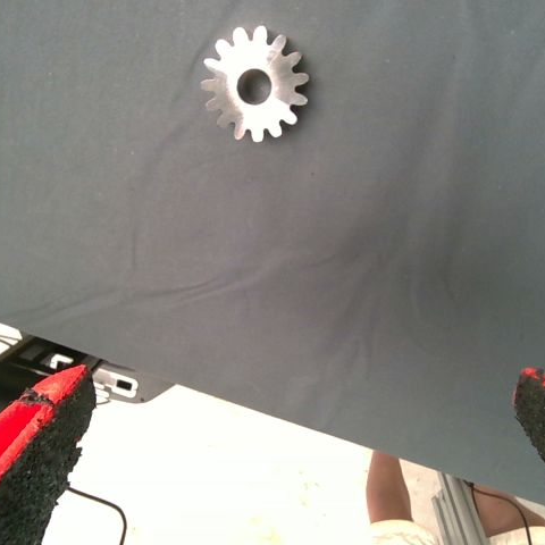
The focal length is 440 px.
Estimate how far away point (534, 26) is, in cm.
20.2
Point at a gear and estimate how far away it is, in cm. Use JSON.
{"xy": [245, 57], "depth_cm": 19.3}
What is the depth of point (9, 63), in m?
0.231
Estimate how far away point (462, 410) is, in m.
0.310
